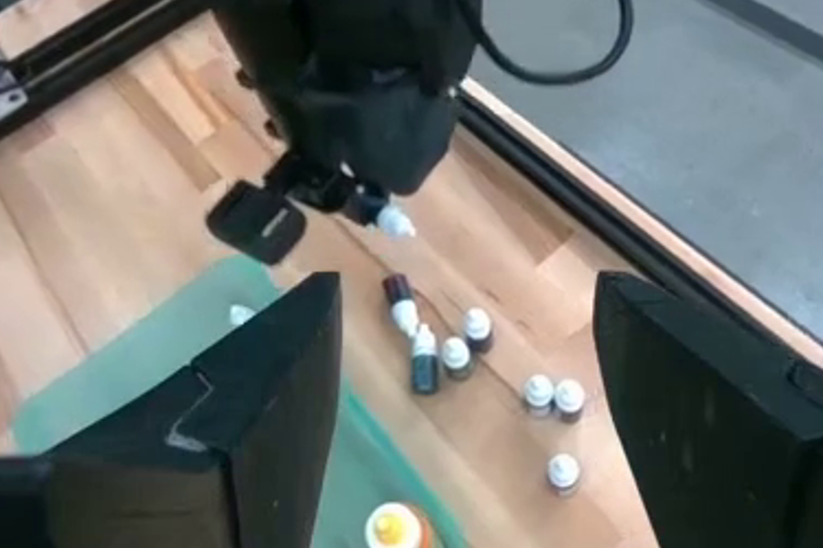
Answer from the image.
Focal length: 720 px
the white dropper cap at (562,470) lateral side vs the fingertips = right
the translucent green tray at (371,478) lateral side vs the fingertips = left
the translucent green tray offset from the gripper tips along pointing direction (millimeters) = 275
the white dropper cap at (562,470) approach depth from the fingertips (millimeters) = 253
required vertical fingertip shift to the white dropper cap at (562,470), wrist frame (millimeters) = down 261
